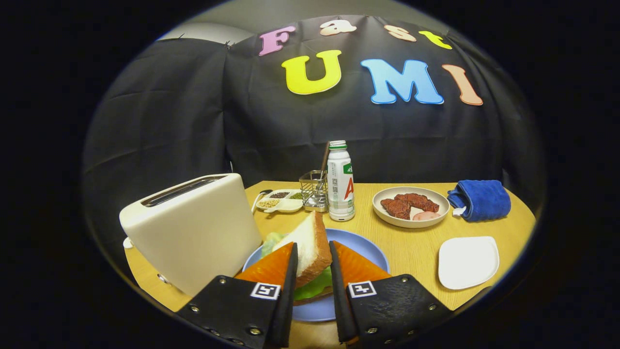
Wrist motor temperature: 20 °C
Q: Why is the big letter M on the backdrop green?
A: The big letter M is actually blue, not green.
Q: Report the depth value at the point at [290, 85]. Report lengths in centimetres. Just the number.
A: 62.2
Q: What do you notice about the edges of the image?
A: Dark, from a round fisheye view
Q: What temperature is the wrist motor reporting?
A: The wrist motor is reporting 20 °C.
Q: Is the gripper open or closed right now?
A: Partly open, around a sandwich
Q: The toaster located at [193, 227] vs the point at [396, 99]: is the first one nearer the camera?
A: yep
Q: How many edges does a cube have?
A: Twelve edges
